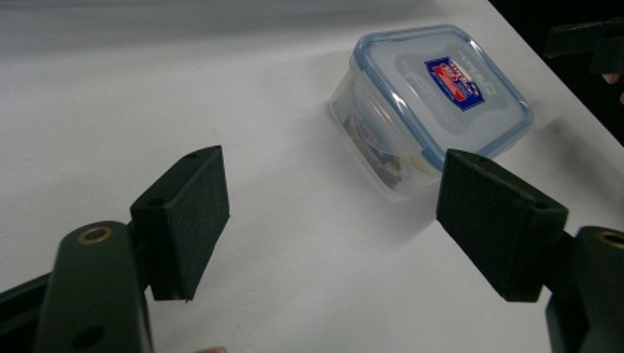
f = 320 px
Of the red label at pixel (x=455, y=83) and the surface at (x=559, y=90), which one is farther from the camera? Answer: The surface at (x=559, y=90)
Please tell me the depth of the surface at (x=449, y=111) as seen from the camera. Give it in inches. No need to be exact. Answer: Around 7 in
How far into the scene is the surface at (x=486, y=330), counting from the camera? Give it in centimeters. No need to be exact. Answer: Around 18 cm
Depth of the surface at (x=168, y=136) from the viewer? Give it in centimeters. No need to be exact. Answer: Around 16 cm
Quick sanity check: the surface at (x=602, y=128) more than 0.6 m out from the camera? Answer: No
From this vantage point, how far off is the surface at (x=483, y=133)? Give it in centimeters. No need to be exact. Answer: Around 18 cm
